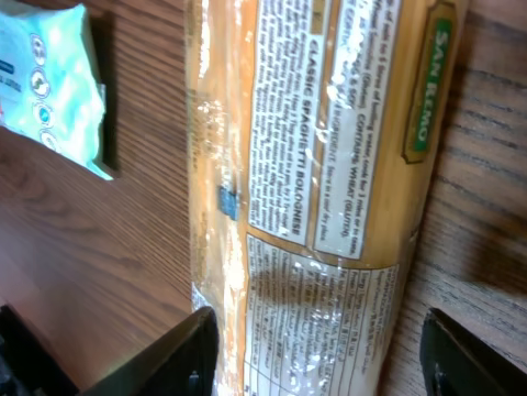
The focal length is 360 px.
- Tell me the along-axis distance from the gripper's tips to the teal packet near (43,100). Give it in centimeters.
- 10.4 centimeters
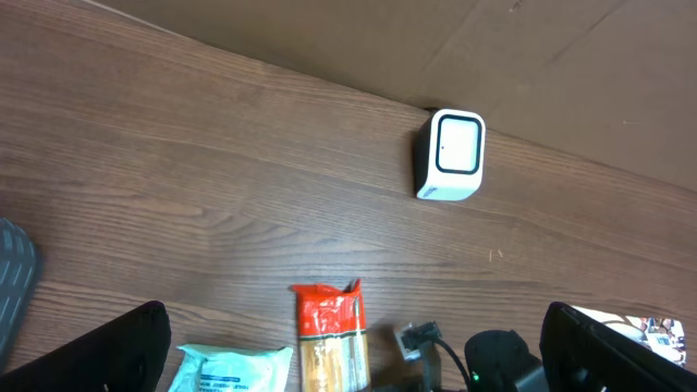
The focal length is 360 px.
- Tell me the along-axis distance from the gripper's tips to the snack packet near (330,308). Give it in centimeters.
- 29.0 centimeters
